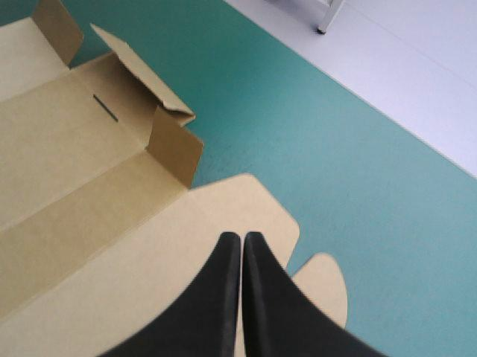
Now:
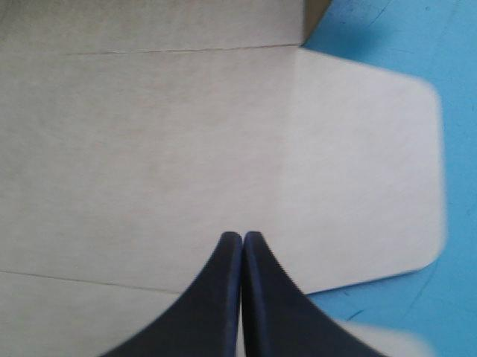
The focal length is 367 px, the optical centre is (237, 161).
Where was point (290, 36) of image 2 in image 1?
hidden
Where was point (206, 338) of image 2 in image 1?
on the gripper
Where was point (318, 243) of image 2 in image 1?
out of view
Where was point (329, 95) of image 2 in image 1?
hidden
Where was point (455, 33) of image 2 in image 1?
hidden
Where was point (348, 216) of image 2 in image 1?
out of view
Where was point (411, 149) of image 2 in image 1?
out of view
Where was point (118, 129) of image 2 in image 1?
[79, 332]
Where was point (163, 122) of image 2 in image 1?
[110, 334]
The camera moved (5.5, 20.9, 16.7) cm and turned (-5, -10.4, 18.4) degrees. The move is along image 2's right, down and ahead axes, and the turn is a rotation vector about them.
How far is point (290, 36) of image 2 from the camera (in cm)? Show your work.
Match in image 1: hidden, so can't triangulate
Depth by eye ≈ 31.0 cm
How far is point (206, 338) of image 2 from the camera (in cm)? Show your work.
Match in image 1: it moves with the camera, so can't triangulate
Depth by eye ≈ 6.4 cm
